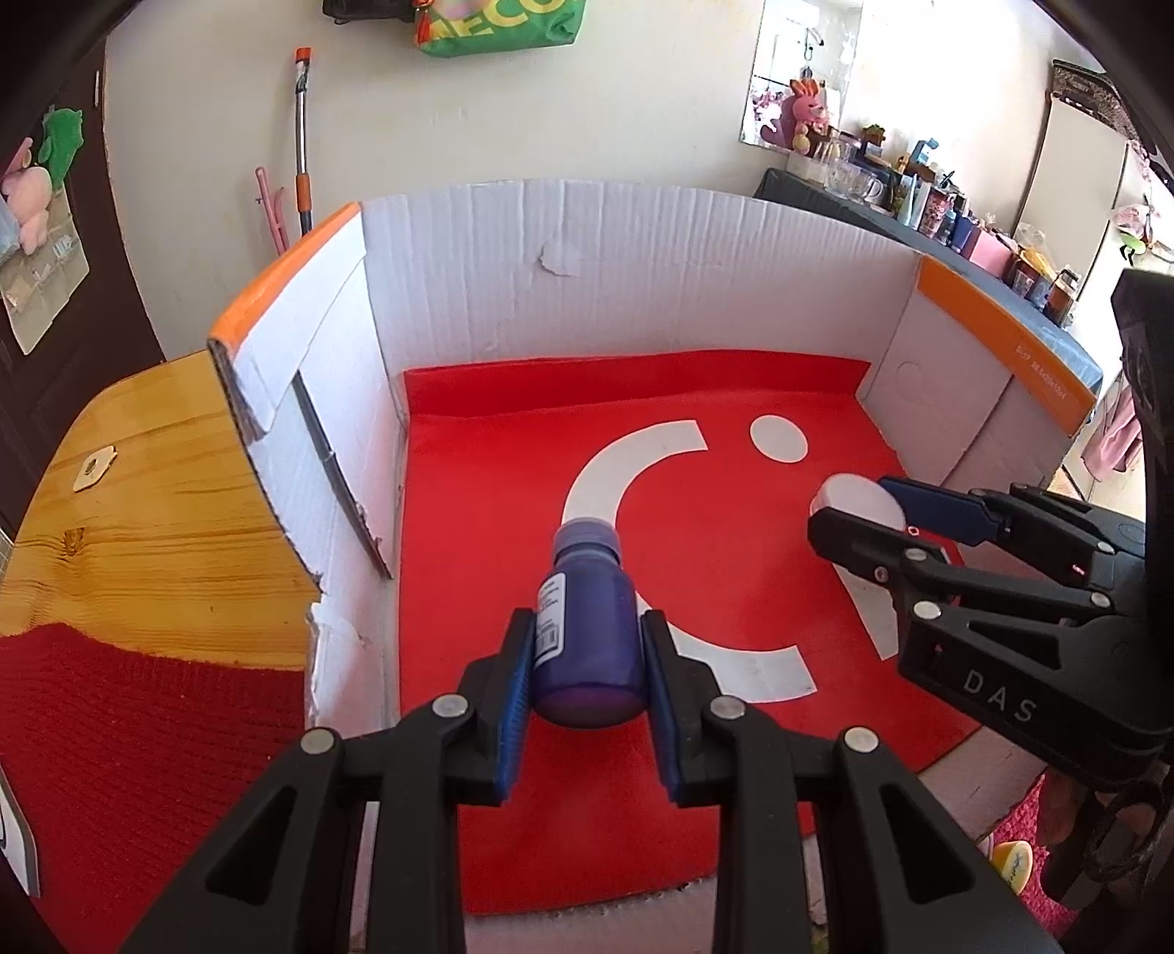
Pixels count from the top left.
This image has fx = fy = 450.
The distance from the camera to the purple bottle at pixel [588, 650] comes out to 9.6 centimetres.
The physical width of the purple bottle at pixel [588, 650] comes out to 2.5 centimetres.
